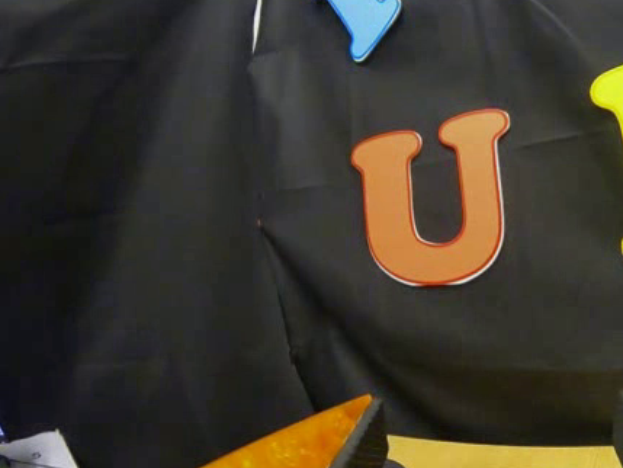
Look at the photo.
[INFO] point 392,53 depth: 0.79 m
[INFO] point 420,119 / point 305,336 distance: 0.57 m
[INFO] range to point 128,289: 0.96 m
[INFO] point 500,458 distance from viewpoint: 0.61 m
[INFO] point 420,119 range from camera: 0.74 m
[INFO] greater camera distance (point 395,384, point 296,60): Point 296,60
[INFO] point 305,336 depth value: 1.00 m
